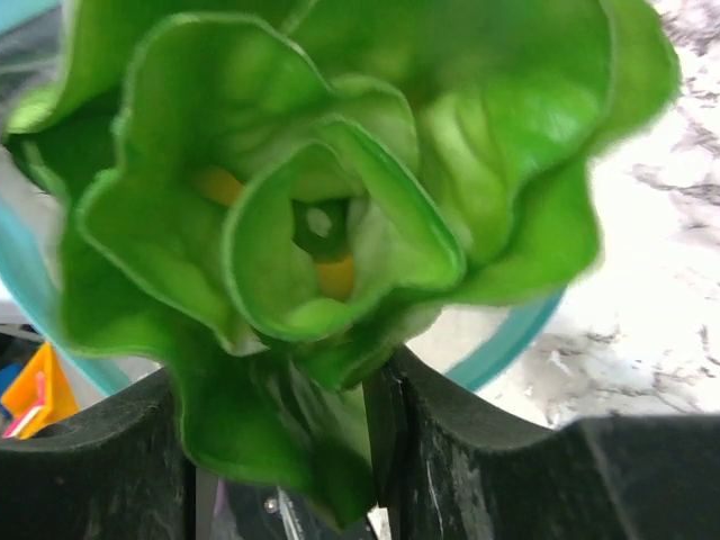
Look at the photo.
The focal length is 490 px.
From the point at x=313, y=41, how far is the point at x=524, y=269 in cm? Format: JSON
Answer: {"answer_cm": 5.5}
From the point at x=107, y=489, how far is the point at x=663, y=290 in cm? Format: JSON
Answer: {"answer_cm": 31.5}
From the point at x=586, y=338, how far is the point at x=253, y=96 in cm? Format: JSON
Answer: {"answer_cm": 28.5}
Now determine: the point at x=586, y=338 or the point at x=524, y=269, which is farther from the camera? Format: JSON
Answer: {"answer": "point at x=586, y=338"}
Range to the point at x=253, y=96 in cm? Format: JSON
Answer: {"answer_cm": 8.5}
